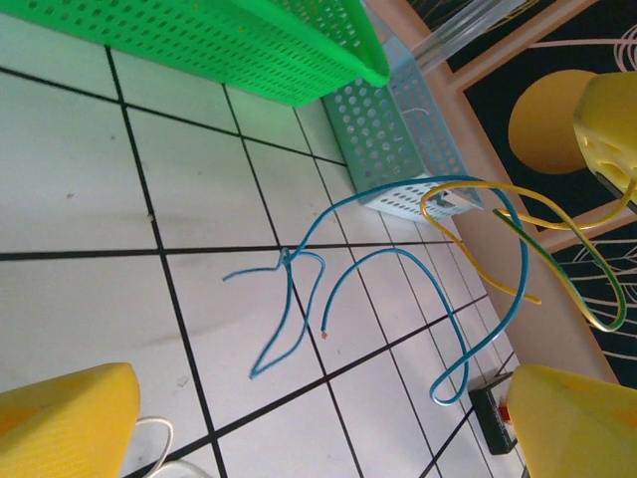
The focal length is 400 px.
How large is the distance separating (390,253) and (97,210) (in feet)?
1.039

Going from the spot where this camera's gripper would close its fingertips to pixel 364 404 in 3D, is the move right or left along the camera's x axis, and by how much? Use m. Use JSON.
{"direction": "right", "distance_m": 0.035}

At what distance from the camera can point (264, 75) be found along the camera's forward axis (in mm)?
324

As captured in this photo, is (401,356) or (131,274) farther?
(401,356)

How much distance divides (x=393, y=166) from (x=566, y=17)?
0.528 meters

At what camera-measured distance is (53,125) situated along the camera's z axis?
200 mm

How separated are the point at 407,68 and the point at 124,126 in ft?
1.690

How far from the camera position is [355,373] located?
302mm

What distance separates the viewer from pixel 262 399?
0.225m

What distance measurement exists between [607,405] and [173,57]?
298 millimetres

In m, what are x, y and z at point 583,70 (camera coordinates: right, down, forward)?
(0.448, -0.287, 0.653)

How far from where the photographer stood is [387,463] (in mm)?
284

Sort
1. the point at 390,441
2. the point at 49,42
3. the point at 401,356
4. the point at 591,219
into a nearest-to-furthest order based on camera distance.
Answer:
the point at 49,42, the point at 390,441, the point at 401,356, the point at 591,219

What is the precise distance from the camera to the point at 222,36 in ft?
0.851

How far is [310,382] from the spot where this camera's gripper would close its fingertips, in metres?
0.178

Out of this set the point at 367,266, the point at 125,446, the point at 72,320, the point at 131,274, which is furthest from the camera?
the point at 367,266

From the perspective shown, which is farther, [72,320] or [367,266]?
[367,266]

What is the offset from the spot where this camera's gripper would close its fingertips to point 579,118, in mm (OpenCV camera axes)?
(80, -72, 26)

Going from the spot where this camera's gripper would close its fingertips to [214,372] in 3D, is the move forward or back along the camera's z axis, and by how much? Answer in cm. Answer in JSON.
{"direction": "forward", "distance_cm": 11.6}

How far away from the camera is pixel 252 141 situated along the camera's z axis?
1.088ft

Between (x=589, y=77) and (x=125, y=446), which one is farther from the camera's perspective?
(x=589, y=77)

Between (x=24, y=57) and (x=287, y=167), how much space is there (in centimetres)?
19.9

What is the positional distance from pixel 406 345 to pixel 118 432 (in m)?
0.329

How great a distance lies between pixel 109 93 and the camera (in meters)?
0.237

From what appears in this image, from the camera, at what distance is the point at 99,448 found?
0.078 m

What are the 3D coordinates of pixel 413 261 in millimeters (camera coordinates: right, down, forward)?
(119, 25, 485)

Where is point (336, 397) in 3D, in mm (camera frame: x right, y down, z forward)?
(14, 109, 274)
